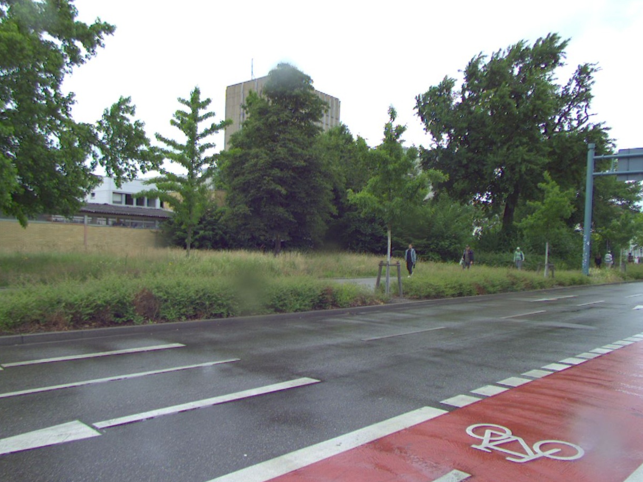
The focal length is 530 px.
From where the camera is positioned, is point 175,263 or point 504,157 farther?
point 504,157

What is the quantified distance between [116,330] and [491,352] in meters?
6.40

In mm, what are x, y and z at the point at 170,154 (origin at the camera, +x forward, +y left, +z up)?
(21882, 6416, 3557)

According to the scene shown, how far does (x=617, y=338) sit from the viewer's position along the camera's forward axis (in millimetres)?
10860

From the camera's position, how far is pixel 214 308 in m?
11.2

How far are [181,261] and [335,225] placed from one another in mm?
20325

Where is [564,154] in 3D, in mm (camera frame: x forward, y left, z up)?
(44919, -19044, 6546)

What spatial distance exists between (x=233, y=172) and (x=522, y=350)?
23.9 metres

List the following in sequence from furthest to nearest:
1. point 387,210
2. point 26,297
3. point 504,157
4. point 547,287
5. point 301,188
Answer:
point 504,157 → point 301,188 → point 547,287 → point 387,210 → point 26,297

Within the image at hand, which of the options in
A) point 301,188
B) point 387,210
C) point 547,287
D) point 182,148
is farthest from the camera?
point 301,188

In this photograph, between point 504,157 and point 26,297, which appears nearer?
point 26,297

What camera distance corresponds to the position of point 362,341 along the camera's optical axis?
9.31m

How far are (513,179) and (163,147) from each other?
28.2 meters

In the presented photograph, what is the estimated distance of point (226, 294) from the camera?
11.6 m

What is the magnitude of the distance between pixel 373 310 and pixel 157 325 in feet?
22.3

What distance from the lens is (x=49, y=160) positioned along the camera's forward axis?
1802 cm

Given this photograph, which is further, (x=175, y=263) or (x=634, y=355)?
(x=175, y=263)

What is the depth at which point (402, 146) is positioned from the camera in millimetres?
17087

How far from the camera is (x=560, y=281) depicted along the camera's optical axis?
91.3 feet

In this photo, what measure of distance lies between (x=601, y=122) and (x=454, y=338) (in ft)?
127

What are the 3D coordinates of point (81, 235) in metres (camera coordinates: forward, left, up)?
(29.76, 14.22, 0.31)

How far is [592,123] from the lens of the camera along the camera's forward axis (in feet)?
139

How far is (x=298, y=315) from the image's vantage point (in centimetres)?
1273
